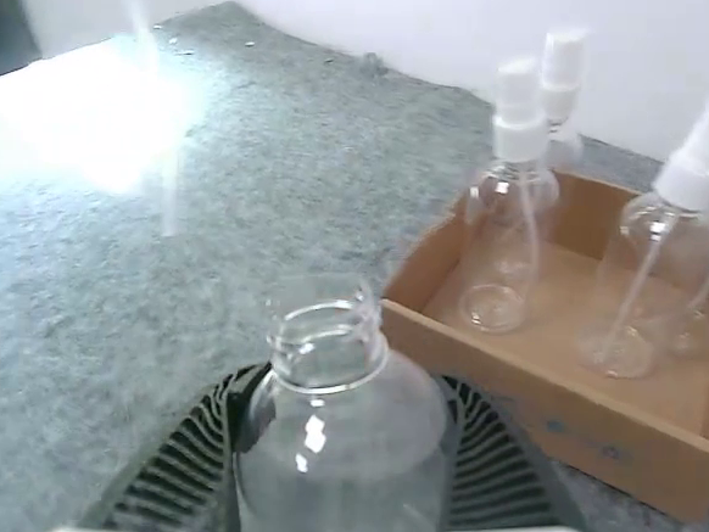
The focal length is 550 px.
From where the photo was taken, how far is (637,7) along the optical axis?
464 mm

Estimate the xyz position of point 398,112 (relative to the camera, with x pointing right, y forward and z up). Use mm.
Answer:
(44, 539, 151)

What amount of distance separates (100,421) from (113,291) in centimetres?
9.7

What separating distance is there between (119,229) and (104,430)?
0.167 metres

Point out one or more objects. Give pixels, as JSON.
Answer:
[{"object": "clear uncapped bottle", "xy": [336, 437]}, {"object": "cardboard box", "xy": [597, 444]}]

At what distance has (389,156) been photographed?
1.595ft

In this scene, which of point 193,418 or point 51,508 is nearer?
point 193,418

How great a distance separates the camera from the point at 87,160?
1.546 feet

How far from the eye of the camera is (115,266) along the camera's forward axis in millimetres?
388

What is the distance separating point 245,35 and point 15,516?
0.560m

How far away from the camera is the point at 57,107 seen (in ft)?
1.747

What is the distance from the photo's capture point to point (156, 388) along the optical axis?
0.318 meters

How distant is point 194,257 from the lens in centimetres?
39.2

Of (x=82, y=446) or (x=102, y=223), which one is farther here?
(x=102, y=223)

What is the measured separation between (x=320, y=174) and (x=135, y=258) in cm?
16.4

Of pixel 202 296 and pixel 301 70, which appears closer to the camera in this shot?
pixel 202 296

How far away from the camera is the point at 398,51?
0.627 meters

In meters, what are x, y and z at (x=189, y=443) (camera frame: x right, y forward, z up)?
(-0.029, 0.098, -0.032)
